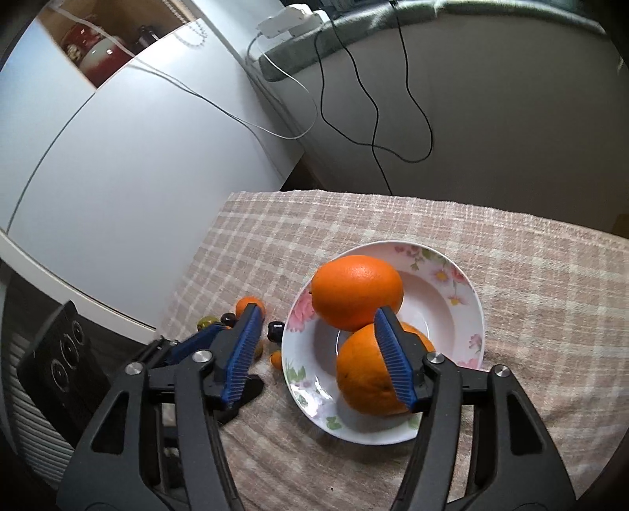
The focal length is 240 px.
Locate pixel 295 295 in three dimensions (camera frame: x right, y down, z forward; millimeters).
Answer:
(-24, 55, 284)

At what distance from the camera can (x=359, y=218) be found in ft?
0.973

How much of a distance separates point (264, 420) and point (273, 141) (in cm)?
62.0

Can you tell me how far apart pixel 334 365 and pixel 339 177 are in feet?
1.990

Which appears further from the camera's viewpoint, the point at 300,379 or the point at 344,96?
the point at 344,96

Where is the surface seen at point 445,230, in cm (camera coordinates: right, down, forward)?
(13.8, -1.9, 23.1)

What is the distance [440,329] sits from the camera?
0.176 meters

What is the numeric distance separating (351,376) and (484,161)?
0.525 metres

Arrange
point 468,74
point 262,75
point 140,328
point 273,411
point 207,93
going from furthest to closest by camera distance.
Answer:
point 262,75, point 207,93, point 140,328, point 468,74, point 273,411

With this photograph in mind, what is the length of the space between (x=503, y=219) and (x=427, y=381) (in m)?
0.224

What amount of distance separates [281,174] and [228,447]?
2.065ft

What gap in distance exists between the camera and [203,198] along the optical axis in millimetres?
481

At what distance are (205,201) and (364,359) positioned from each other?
474mm

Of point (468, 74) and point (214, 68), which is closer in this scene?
point (468, 74)

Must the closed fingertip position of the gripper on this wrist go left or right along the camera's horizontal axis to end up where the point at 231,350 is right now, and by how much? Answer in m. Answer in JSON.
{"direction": "left", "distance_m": 0.031}

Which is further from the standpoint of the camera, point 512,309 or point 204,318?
point 204,318

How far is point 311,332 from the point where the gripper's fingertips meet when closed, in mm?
107

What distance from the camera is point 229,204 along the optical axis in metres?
0.482

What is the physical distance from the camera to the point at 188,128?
41.6 centimetres

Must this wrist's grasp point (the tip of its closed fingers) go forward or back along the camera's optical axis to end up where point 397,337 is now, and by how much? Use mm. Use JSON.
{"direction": "back", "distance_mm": 41}

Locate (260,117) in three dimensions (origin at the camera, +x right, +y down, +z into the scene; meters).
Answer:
(-0.144, -0.340, 0.551)

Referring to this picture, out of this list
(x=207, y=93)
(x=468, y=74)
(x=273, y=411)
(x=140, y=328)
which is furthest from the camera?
(x=207, y=93)

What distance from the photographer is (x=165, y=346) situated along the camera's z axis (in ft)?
0.543

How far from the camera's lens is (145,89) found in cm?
31.1

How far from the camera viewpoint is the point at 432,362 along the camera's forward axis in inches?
2.78

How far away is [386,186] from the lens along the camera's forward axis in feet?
2.111

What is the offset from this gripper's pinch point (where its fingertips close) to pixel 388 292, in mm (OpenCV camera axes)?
(53, -4, 44)
